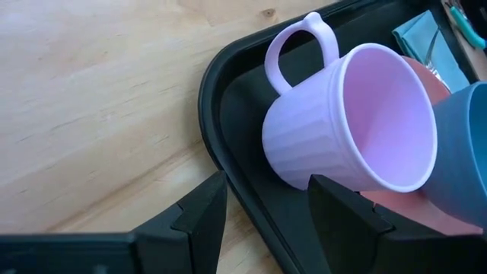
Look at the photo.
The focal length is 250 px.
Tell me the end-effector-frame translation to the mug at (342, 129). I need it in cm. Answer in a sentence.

Along the gripper's own axes, the mug at (342, 129) is offset from the fingertips by 3.7 cm right, 1.9 cm up and 1.7 cm forward.

